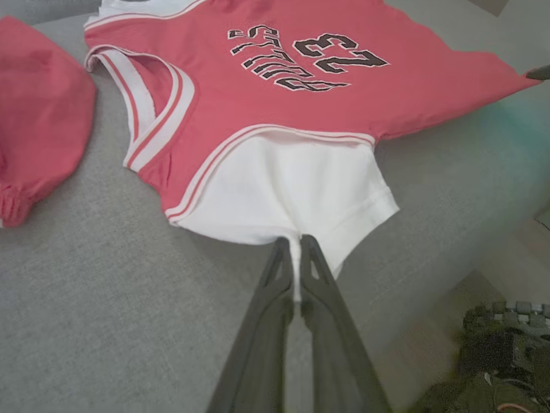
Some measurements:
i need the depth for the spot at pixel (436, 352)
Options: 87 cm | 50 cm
50 cm
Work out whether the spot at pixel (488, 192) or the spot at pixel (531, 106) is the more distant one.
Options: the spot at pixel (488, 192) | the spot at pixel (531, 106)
the spot at pixel (531, 106)
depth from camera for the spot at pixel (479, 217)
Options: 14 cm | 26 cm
26 cm
